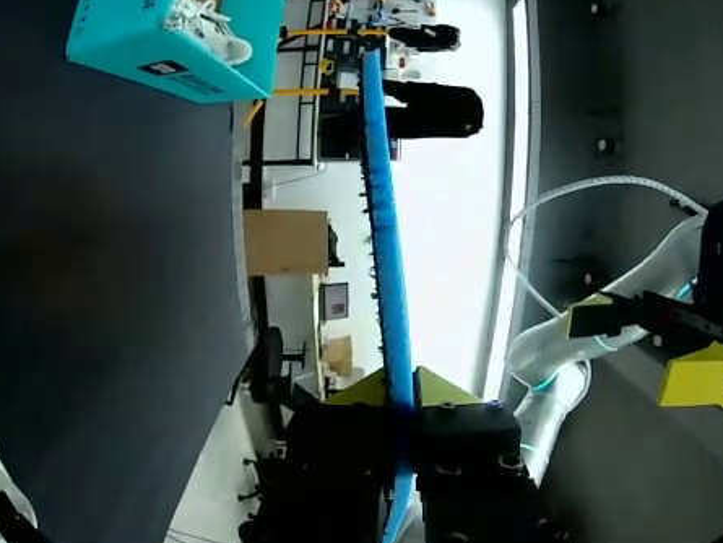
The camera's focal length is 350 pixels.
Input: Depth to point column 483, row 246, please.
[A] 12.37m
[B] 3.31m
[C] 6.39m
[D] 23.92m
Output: [B] 3.31m
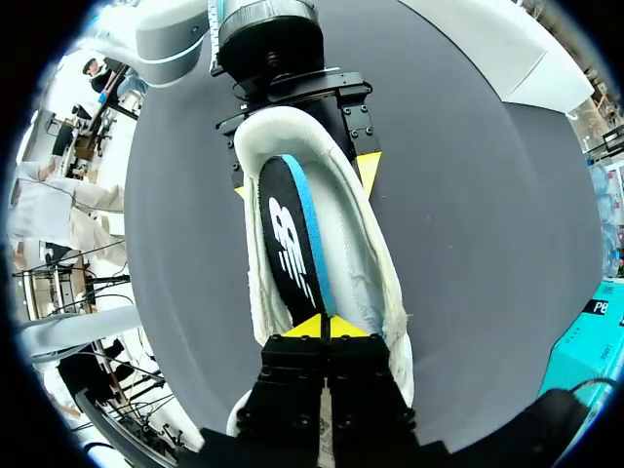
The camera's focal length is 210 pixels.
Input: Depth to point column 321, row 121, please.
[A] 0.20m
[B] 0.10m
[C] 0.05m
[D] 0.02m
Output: [A] 0.20m
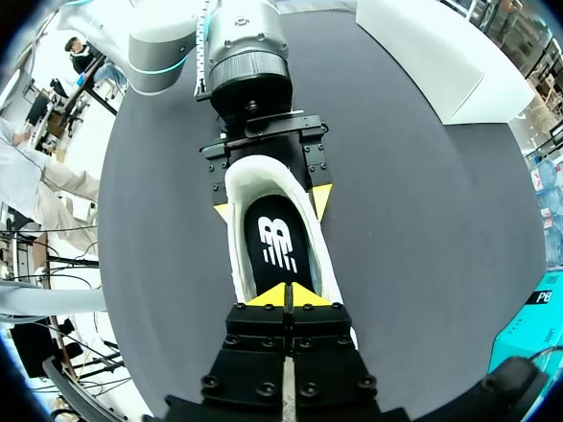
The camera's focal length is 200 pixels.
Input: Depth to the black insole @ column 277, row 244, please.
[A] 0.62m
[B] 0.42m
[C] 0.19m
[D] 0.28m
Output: [C] 0.19m
